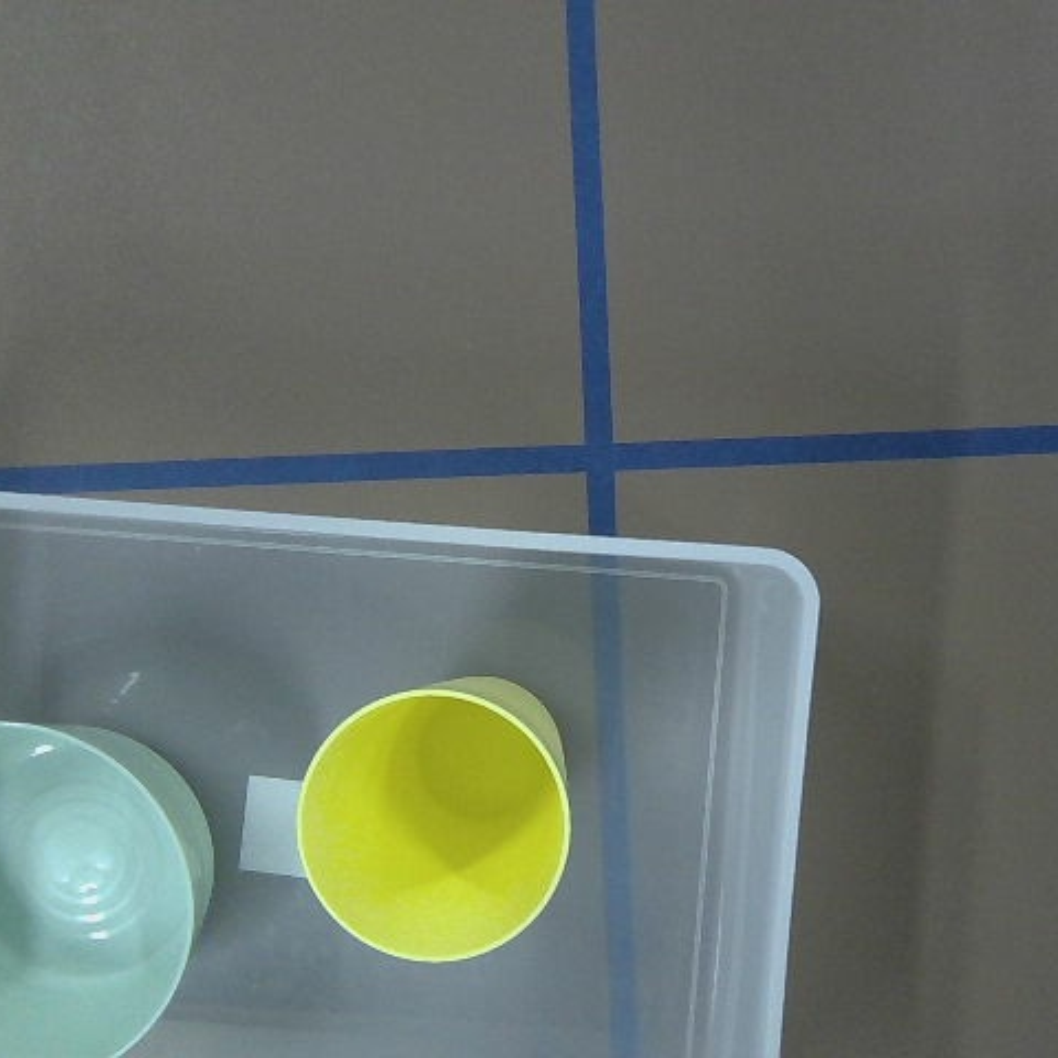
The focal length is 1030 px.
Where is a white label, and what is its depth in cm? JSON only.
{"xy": [272, 827], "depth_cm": 37.1}
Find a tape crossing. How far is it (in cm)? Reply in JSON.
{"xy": [594, 459], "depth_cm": 36.5}
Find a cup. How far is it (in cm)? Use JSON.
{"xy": [433, 823], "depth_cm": 35.4}
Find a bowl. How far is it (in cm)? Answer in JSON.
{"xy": [47, 880], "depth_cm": 37.1}
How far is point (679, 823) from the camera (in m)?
0.370
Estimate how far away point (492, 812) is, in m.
0.364
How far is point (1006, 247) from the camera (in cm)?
35.9
